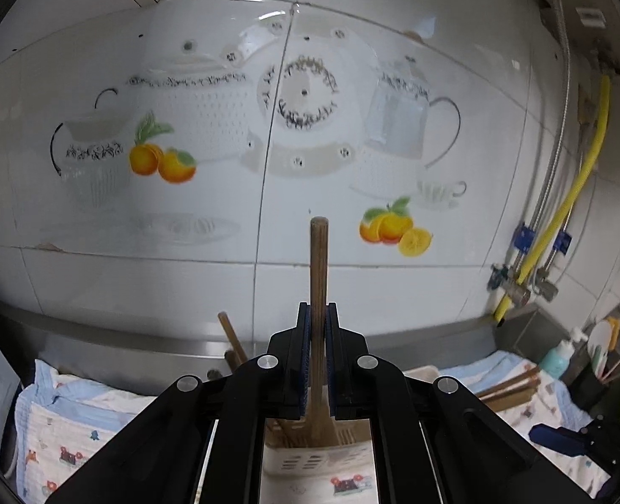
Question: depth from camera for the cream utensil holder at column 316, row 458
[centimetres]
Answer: Approx. 18.6 centimetres

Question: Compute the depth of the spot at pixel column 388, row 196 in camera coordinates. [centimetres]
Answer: Approx. 25.1 centimetres

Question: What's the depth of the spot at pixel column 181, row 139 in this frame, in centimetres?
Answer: Approx. 18.4 centimetres

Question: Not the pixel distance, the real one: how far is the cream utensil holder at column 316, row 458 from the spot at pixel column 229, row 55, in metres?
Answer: Approx. 0.357 metres

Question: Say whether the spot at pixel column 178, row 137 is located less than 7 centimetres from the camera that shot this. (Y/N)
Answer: N

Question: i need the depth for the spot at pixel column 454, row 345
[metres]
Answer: Approx. 0.380 metres

